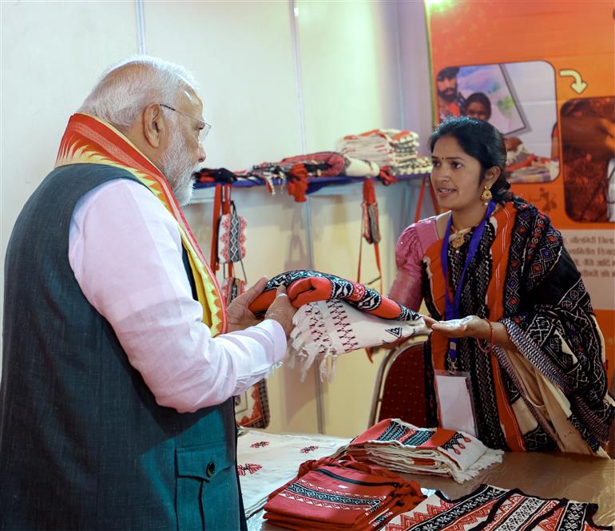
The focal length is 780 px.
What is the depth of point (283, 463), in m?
2.303
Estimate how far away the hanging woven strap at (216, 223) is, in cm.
308.0
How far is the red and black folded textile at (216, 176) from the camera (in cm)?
301.6
